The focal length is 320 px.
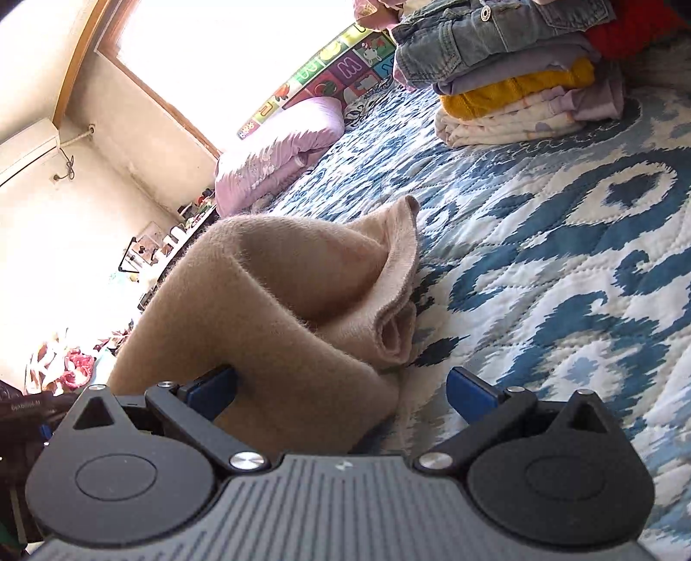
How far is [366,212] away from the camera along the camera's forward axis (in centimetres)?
42.2

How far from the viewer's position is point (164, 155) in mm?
1886

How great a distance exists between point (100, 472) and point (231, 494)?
0.03 meters

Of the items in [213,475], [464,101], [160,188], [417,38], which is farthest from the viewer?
[160,188]

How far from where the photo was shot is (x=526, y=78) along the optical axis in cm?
21.1

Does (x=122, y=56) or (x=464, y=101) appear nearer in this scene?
(x=464, y=101)

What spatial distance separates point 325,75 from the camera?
1392 mm

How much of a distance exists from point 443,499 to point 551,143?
1.006 feet

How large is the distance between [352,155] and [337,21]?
114.4cm

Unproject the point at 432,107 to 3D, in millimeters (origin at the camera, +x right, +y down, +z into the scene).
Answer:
(194, -390, 584)

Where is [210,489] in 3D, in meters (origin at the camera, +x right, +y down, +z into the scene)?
(-0.023, 0.035, 0.046)

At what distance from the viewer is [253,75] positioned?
1502 mm

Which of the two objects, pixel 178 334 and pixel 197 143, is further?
pixel 197 143

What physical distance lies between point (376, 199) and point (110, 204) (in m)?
2.30

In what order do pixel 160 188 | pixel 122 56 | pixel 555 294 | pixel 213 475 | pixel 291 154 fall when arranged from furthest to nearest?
pixel 160 188 → pixel 122 56 → pixel 291 154 → pixel 555 294 → pixel 213 475

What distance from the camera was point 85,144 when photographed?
1.77m

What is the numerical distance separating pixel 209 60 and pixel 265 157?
1.01 metres

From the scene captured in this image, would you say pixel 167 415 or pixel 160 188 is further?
pixel 160 188

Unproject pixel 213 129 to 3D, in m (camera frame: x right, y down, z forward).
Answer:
(-0.823, -1.042, 1.762)

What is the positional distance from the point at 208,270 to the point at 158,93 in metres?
2.24

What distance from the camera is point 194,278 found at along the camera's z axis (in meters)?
0.11

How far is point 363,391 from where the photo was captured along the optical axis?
13.5 centimetres

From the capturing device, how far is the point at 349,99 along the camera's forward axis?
1.50 m
